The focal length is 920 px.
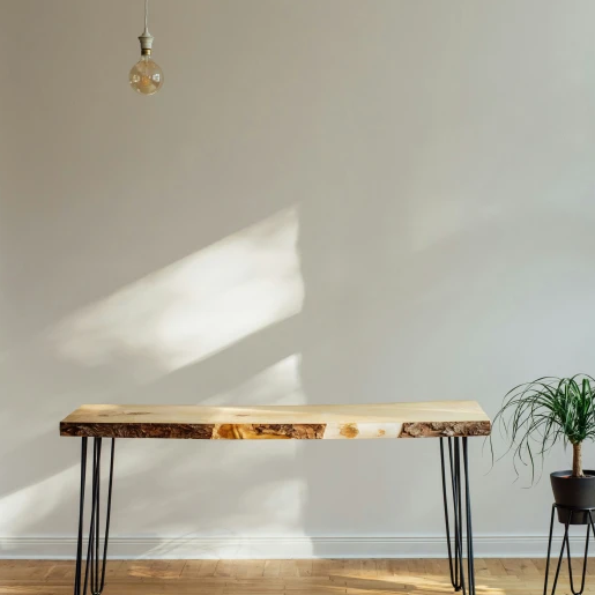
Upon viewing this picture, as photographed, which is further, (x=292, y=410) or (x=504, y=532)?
(x=504, y=532)

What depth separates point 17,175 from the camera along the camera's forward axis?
410cm

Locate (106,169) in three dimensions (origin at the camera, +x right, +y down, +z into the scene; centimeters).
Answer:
(-84, -57, 408)

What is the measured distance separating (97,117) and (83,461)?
1.58 meters

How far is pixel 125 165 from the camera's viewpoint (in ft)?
13.4

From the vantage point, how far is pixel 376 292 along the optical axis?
13.4 feet

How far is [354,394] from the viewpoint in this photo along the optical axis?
4086 millimetres

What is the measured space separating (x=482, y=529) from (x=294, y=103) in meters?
2.06

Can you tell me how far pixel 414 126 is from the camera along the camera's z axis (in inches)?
159

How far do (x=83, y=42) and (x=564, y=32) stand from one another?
2.10 metres

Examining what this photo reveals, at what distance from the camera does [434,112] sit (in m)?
4.03

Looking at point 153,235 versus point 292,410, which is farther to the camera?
point 153,235

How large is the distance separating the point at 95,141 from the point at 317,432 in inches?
68.6

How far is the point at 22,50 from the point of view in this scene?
161 inches

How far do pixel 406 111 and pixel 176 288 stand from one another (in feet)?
4.19

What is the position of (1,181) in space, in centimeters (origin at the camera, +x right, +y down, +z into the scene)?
(-131, -51, 411)

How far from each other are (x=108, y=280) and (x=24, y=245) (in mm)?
402

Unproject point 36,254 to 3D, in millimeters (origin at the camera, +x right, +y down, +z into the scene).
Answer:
(-1158, -190, 4115)

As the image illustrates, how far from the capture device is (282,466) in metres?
4.13

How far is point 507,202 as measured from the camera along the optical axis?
4.03 m
